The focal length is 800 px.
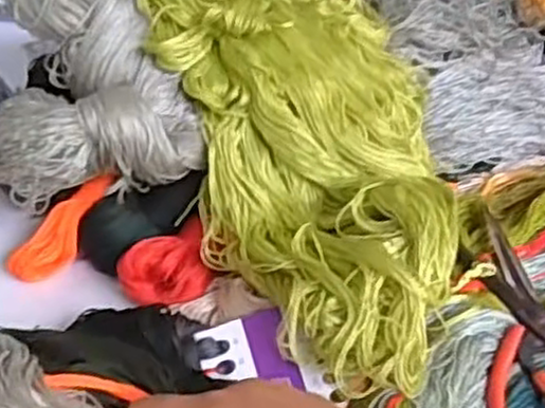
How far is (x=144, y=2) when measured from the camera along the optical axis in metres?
0.550

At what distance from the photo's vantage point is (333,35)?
0.552 meters

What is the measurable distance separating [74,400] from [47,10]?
276 millimetres

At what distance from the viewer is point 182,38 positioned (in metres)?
0.528

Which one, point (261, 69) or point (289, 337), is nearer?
point (289, 337)

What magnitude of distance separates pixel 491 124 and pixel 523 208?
0.273 ft

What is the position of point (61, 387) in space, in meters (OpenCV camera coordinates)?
(-0.107, 0.094, 0.407)

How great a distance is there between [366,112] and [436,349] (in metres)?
0.166

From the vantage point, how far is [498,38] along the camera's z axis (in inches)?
25.38

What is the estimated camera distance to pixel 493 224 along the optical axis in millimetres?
516

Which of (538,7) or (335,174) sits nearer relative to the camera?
(335,174)

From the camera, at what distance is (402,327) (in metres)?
0.428

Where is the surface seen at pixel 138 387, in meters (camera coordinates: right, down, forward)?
(-0.073, 0.100, 0.434)

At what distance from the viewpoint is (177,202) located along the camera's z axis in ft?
1.804

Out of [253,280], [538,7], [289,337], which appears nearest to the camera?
[289,337]

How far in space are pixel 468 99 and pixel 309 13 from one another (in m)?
0.138

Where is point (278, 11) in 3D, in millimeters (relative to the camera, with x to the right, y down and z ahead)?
(5, -135, 558)

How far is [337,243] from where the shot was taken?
46.6 cm

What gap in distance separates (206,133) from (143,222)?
0.081 m

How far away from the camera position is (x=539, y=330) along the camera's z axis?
17.99 inches

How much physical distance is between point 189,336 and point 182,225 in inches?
3.96

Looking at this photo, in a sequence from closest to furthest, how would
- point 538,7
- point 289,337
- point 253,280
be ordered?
1. point 289,337
2. point 253,280
3. point 538,7

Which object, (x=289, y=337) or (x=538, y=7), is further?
(x=538, y=7)
